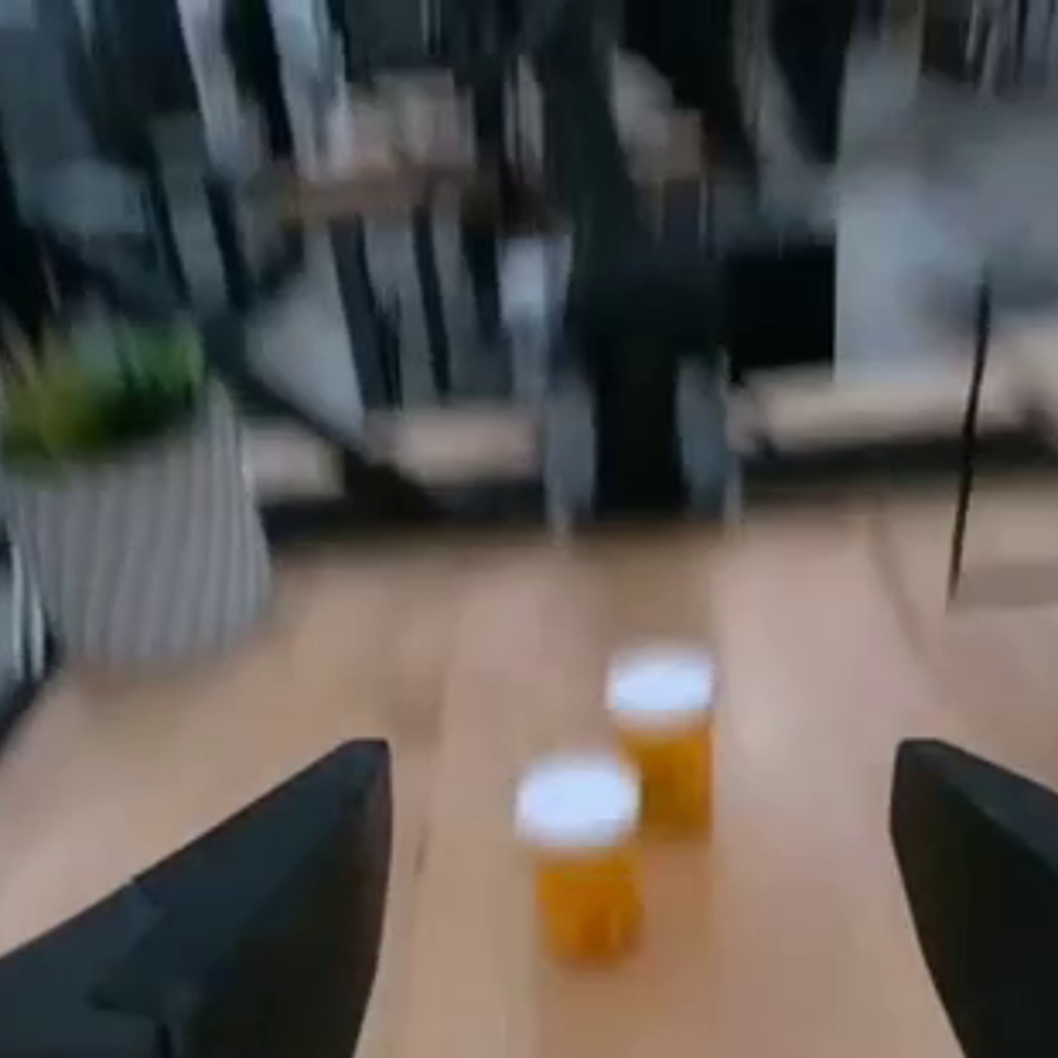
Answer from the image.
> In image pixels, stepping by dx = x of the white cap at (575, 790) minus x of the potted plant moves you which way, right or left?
right
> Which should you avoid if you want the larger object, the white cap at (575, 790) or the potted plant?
the white cap
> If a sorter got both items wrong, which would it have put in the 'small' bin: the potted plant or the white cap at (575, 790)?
the potted plant
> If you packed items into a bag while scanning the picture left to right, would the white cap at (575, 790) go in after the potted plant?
yes
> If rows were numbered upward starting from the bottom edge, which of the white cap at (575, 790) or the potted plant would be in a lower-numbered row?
the white cap
